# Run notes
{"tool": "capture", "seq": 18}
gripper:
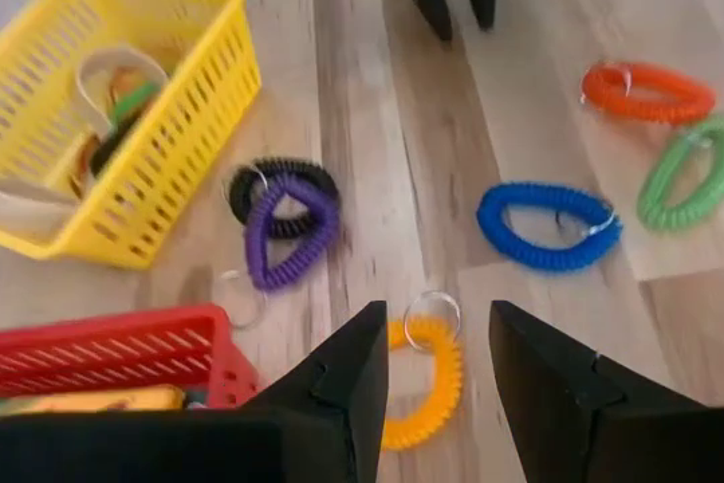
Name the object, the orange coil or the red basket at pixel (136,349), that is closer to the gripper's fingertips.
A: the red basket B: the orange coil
A: the red basket
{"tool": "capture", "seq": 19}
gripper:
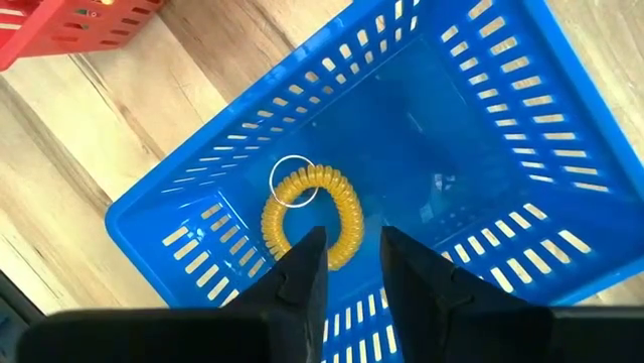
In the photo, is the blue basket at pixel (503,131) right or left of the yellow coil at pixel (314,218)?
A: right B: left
A: right
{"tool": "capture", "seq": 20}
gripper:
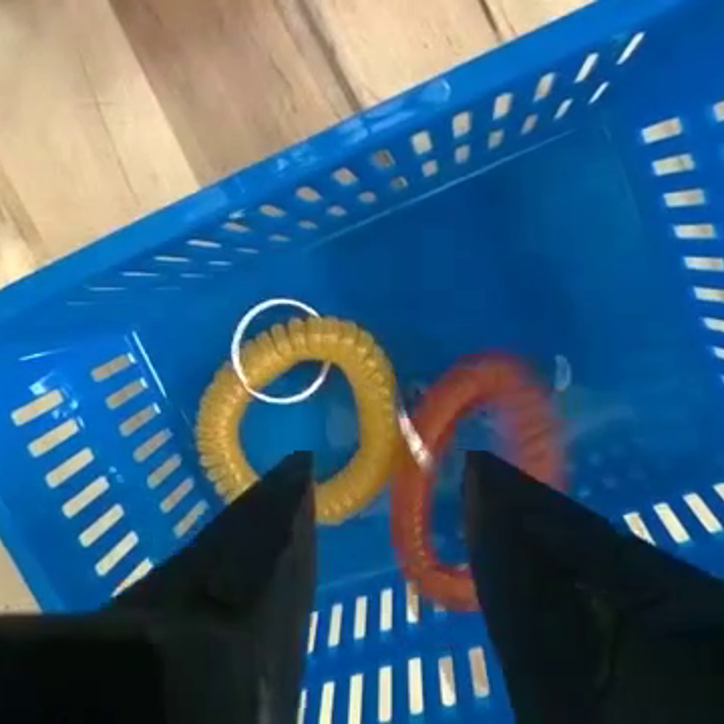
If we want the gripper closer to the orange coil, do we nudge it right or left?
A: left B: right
B: right
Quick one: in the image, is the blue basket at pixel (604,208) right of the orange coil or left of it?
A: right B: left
A: right
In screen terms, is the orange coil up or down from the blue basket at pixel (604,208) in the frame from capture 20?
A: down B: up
A: down
